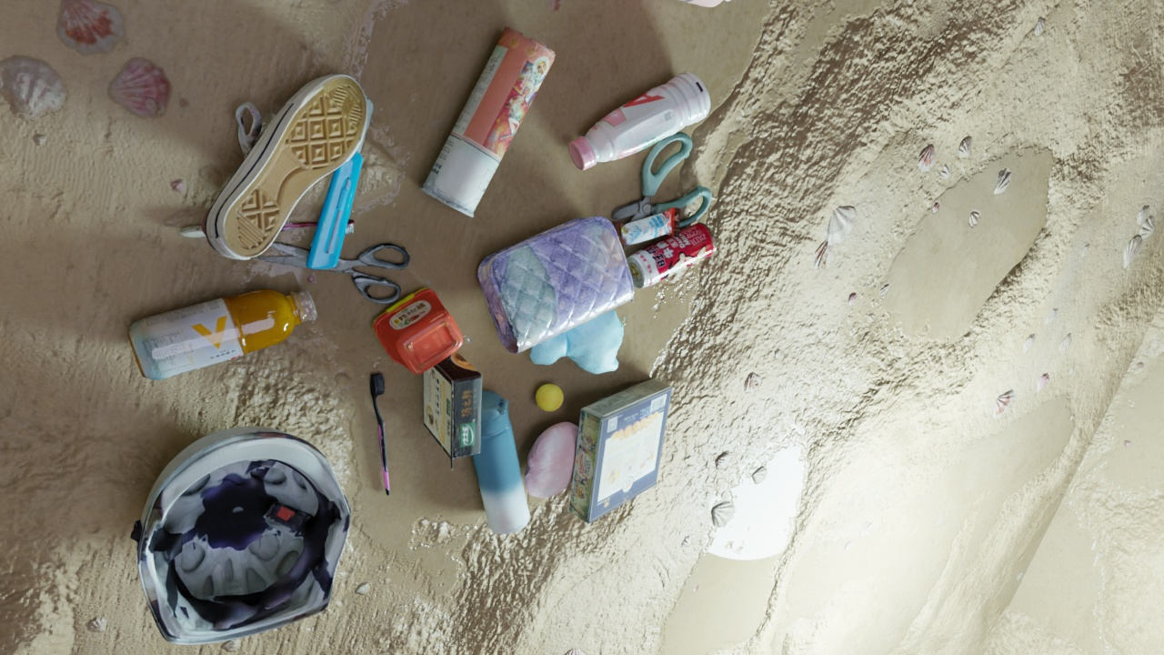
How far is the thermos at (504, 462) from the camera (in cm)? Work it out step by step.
Opposite edges: (482, 391), (511, 533)
Actual span parallel to the image plane ≈ 20.6 cm
Span in pixels = √((511 − 482)² + (533 − 391)²) = 145 px
Focal length ≈ 830 px
Distance = focal length × actual span / span in pixels = 830 × 20.6 / 145 = 117.9 cm
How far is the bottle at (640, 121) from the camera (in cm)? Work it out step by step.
Opposite edges: (570, 158), (707, 89)
Actual span parallel to the image plane ≈ 20.1 cm
Span in pixels = √((707 − 570)² + (158 − 89)²) = 153 px
Distance = focal length × actual span / span in pixels = 830 × 20.1 / 153 = 109.0 cm
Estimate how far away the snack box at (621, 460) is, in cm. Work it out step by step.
Opposite edges: (671, 387), (579, 517)
Actual span parallel to the image plane ≈ 24.5 cm
Span in pixels = √((671 − 579)² + (517 − 387)²) = 159 px
Distance = focal length × actual span / span in pixels = 830 × 24.5 / 159 = 127.9 cm
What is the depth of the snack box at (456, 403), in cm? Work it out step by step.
Opposite edges: (452, 355), (452, 467)
Actual span parallel to the image plane ≈ 14.5 cm
Span in pixels = 467 − 355 = 112 px
Distance = focal length × actual span / span in pixels = 830 × 14.5 / 112 = 107.5 cm
